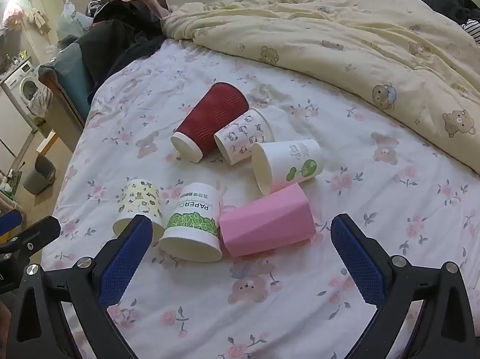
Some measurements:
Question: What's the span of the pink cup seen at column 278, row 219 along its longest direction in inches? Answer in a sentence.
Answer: Measured along its longest side, the pink cup seen at column 278, row 219 is about 3.7 inches.

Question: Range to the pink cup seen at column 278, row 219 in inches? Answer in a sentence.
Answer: The camera is separated from the pink cup seen at column 278, row 219 by 8.3 inches.

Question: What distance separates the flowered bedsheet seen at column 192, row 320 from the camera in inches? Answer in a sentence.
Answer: Along the camera's viewing axis, the flowered bedsheet seen at column 192, row 320 is 7.4 inches out.

